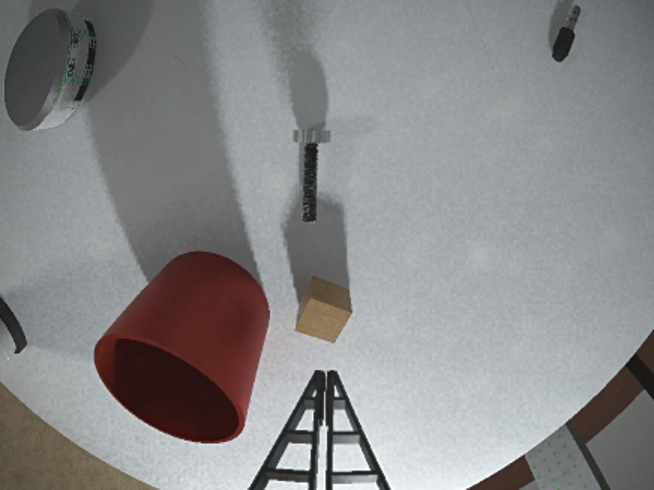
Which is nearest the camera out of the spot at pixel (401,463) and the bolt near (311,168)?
bolt near (311,168)
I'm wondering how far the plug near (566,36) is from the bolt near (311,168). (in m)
0.188
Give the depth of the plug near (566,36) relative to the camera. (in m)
0.102
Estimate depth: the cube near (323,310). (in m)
0.160
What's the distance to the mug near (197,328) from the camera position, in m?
0.117
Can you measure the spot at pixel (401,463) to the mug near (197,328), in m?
0.346
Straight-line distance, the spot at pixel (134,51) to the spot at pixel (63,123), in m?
0.080
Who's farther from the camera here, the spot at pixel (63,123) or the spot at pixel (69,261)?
spot at pixel (69,261)
